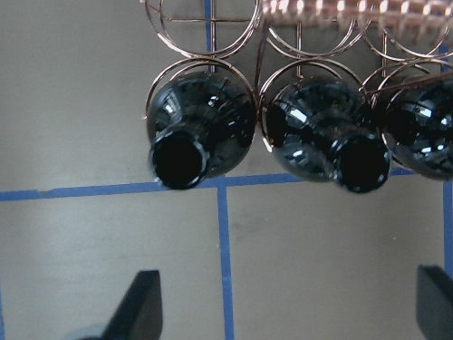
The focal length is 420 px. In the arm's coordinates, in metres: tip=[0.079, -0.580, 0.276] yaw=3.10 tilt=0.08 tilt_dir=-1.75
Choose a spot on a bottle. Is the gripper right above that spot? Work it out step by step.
Bottle: pixel (219, 113)
Where the gripper would land: (264, 174)
Gap right in the image ≈ -0.032 m
Gap up in the image ≈ 0.063 m
Image right, in the arm's axes = (cos(yaw), sin(yaw)) = (cos(3.10), sin(3.10)) = (-0.999, 0.042)
Image up, in the arm's axes = (-sin(yaw), cos(yaw)) = (-0.042, -0.999)
Move = gap right × image right + gap up × image up = -0.032 × (-0.999, 0.042) + 0.063 × (-0.042, -0.999) = (0.029, -0.064) m
New position = tip + move = (0.079, -0.580) + (0.029, -0.064) = (0.108, -0.644) m
Length of the move = √(0.029² + (-0.064)²) = 0.070 m
Lined up (within 0.02 m)? 0.070 ≥ 0.02, so no
